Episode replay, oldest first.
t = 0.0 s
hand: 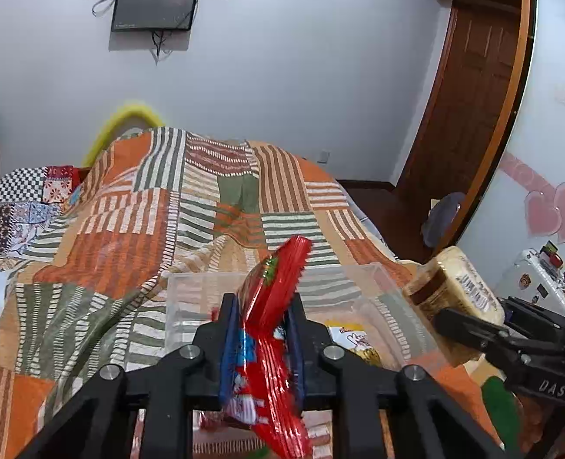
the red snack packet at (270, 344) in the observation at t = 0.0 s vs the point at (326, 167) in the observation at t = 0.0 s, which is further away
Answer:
The point at (326, 167) in the observation at t = 0.0 s.
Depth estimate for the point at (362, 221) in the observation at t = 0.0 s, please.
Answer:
66.9 centimeters.
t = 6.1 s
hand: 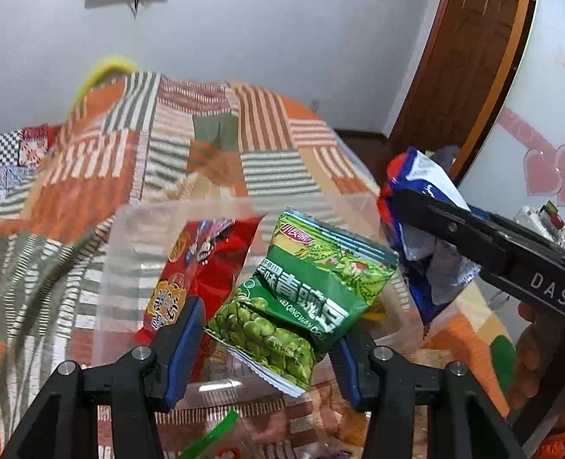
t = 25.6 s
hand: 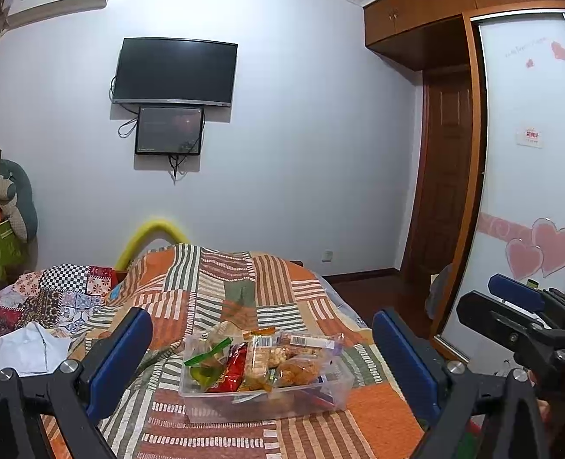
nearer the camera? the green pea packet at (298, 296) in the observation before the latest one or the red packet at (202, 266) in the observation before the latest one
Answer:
The green pea packet.
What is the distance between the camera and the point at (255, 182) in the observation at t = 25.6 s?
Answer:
171.9 centimeters.
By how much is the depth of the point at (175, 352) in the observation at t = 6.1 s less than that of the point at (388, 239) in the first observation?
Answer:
160.8 centimeters.
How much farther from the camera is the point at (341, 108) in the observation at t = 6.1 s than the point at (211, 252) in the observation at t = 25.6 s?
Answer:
86.2 centimeters.
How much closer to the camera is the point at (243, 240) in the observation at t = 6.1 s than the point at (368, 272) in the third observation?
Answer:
218.7 centimeters.
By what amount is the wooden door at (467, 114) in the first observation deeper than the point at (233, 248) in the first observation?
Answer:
103.4 centimeters.
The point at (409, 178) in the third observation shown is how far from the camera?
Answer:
225.7 centimeters.
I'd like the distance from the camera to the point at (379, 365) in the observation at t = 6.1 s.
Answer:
7.0 centimeters.
